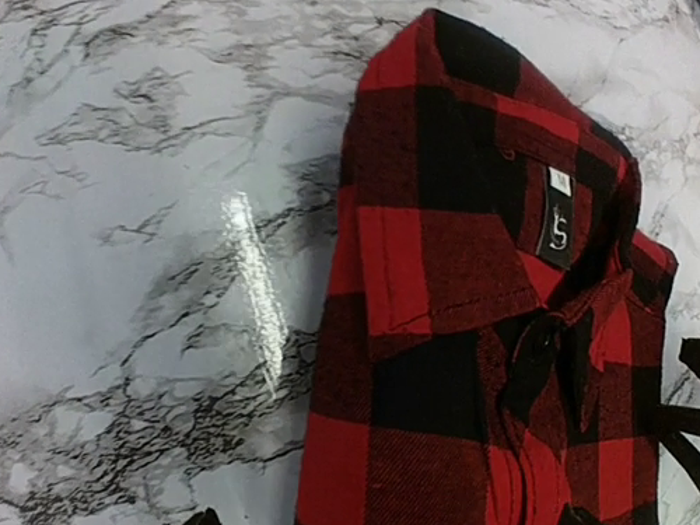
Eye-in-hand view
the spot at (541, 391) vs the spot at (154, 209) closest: the spot at (541, 391)
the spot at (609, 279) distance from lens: 167 mm
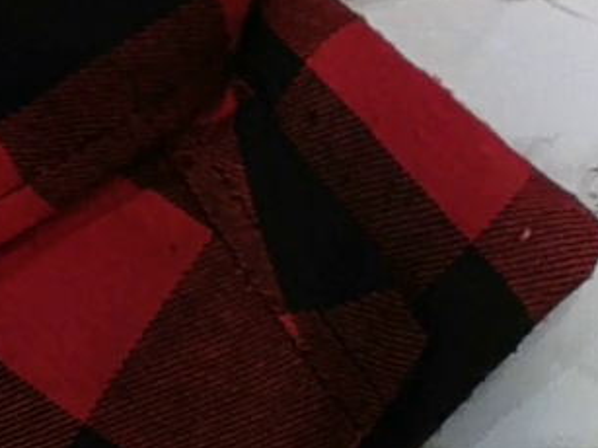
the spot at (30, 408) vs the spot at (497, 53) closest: the spot at (30, 408)
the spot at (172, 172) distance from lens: 109 mm
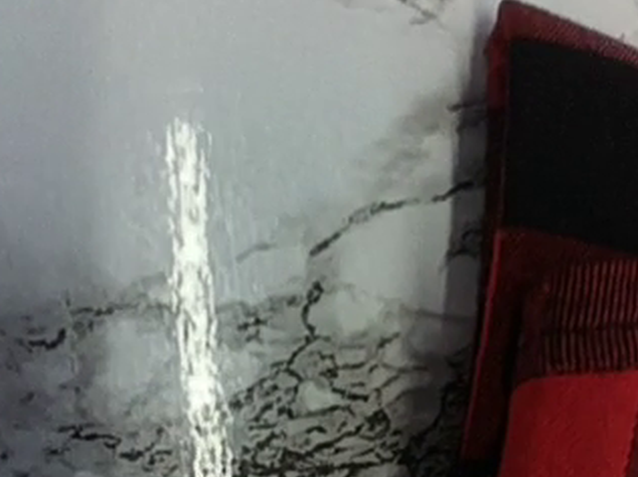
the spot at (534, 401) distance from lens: 97 mm
